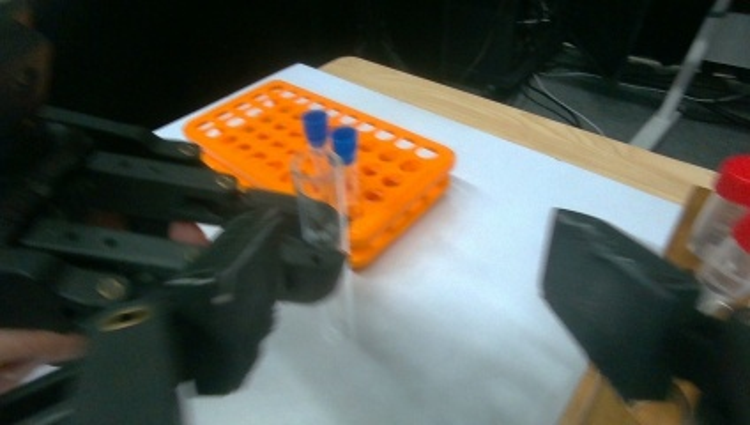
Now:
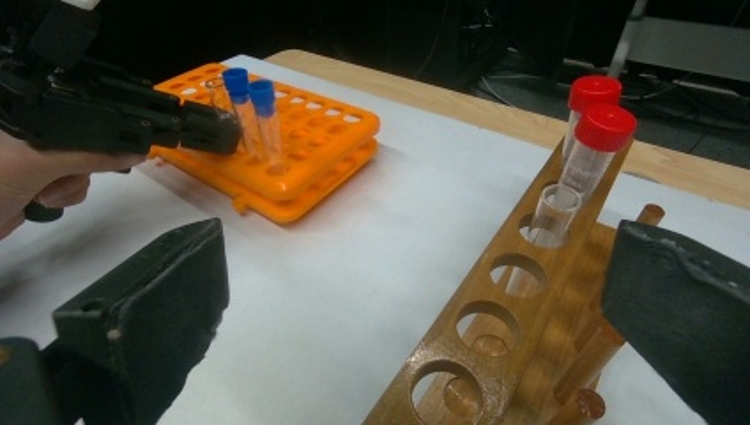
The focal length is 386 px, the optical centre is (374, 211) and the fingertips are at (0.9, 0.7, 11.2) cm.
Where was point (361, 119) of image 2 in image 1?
[436, 154]
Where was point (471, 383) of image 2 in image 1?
out of view
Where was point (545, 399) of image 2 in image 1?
out of view
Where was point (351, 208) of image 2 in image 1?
[423, 250]
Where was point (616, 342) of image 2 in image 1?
out of view
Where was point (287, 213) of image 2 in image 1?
[359, 257]
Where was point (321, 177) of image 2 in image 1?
[396, 219]
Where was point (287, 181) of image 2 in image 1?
[364, 227]
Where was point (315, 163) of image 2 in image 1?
[392, 206]
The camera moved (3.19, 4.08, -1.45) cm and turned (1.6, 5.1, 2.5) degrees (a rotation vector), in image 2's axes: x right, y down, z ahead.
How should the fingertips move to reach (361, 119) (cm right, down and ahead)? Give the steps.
Same point in image 1: (436, 154)
Lens distortion: small
Corrected for the turn = (436, 154) rotated by (-1.6, -5.1, -2.5) degrees = (399, 164)
Disparity in y = 164 - 119 = 45 px
Pixels from centre = 164 - 211 = -47 px
Depth = (focal length * move down - pixels from centre * move ahead) / disparity = (386 * 4.08 - (-47) * (-1.45)) / 45 = (1574.88 - 68.15) / 45 = 1506.73 / 45 = 33.5 cm
Right of the camera = (x - centre x) * depth / focal length = (361 - 374) * 33.5 / 386 = -1.1 cm
Down from the camera = (y - centre y) * depth / focal length = (119 - 211) * 33.5 / 386 = -8.0 cm
Offset = (right, down, depth) - fingertips = (-1.1, -8.0, 33.5) - (0.9, 0.7, 11.2) = (-2.0, -8.7, 22.3) cm
Between the fingers? no
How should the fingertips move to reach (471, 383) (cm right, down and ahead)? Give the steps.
Same point in image 1: out of view, so can't triangulate
Estimated depth: about 13.0 cm
Right of the camera = (x - centre x) * depth / focal length = (471 - 374) * 13.0 / 386 = 3.3 cm
Down from the camera = (y - centre y) * depth / focal length = (383 - 211) * 13.0 / 386 = 5.8 cm
Offset = (right, down, depth) - fingertips = (3.3, 5.8, 13.0) - (0.9, 0.7, 11.2) = (2.4, 5.1, 1.8) cm
Between the fingers? no
